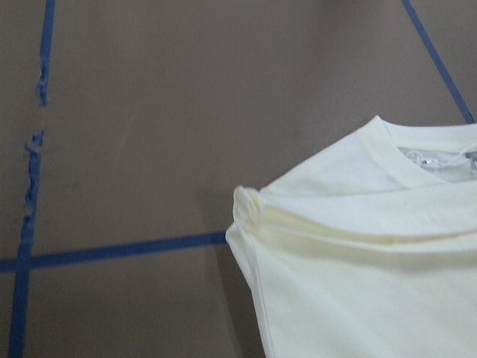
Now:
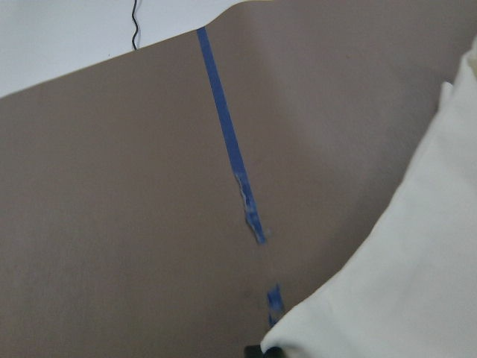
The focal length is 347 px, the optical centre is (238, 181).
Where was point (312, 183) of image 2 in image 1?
[97, 73]
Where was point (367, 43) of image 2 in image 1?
out of view
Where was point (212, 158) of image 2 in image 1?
[26, 39]
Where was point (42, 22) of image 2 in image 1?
out of view
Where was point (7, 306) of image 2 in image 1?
out of view
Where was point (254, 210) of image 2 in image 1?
[45, 84]
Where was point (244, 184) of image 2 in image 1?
[44, 63]
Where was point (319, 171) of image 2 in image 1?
[105, 65]
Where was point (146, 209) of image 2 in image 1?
out of view
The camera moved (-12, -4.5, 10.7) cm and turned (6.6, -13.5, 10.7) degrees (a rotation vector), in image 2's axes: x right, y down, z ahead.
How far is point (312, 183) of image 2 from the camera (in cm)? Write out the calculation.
In image 1: (97, 73)
Lens distortion: small
Without the rotation = (97, 73) rotated by (-6.6, 13.5, -10.7) degrees = (175, 139)
Shift in x = 175 - 312 = -137 px
Pixels from centre = 175 - 238 = -63 px
Depth = (focal length · move right - pixels from centre · move ahead) / shift = (347 · (-12) - (-63) · 10.7) / (-137) = (-4164 - (-674.1)) / (-137) = -3489.9 / (-137) = 25.5 cm
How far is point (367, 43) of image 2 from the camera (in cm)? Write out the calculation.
In image 1: out of view, so can't triangulate
Depth ≈ 31.6 cm
